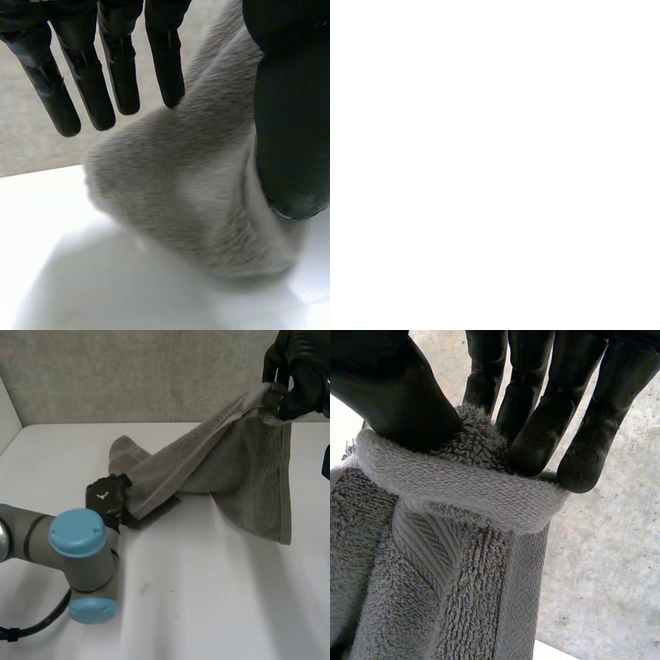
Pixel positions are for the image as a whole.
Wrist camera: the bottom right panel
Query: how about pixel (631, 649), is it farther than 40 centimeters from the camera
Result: yes
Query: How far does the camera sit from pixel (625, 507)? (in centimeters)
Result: About 63.3 centimeters.
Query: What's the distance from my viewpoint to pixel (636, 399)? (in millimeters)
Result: It's roughly 636 millimeters from the lens.
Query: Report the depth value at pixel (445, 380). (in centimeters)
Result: Estimated at 82.8 centimeters.
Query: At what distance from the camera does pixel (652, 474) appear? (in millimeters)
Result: Roughly 617 millimeters from the viewpoint.
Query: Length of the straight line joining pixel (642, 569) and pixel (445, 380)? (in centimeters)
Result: It's about 74.5 centimeters.
